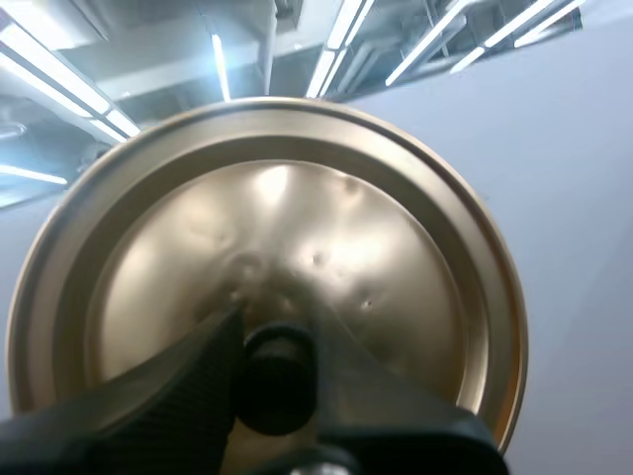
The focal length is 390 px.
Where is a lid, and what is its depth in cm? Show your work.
Pixel: (284, 207)
Edge pixels: (34, 246), (517, 282)
Apparent size = √((517 − 34)² + (282 − 246)²) = 484 px
Actual size ≈ 17.2 cm
Distance = focal length × actual size ÷ apparent size = 390 × 17.2 ÷ 484 = 13.9 cm
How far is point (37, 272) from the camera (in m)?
0.131
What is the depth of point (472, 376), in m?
0.147
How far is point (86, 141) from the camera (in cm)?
318.7
